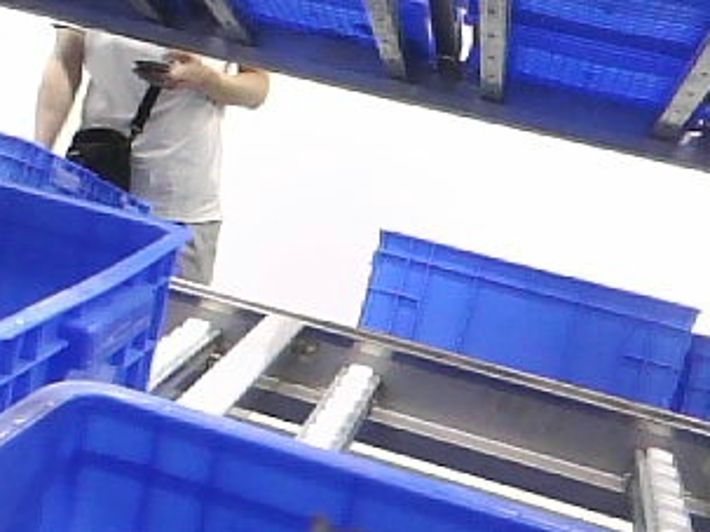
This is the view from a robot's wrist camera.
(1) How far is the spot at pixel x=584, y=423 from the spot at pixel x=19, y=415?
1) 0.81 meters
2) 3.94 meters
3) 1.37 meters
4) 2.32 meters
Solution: 1)
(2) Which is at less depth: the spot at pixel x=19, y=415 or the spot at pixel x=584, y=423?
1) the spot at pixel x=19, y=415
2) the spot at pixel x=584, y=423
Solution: 1)
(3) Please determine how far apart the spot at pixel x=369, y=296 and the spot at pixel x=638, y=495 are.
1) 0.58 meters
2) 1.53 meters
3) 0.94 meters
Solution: 1)
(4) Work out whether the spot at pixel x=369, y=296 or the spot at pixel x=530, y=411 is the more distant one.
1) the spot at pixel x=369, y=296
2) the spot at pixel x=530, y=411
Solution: 1)
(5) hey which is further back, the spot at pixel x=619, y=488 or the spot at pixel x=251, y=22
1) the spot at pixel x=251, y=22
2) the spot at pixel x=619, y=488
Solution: 1)
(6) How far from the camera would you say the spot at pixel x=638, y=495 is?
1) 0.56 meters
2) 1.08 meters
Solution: 2)
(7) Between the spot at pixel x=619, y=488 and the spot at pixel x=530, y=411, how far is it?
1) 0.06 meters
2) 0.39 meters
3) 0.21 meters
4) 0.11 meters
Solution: 4)
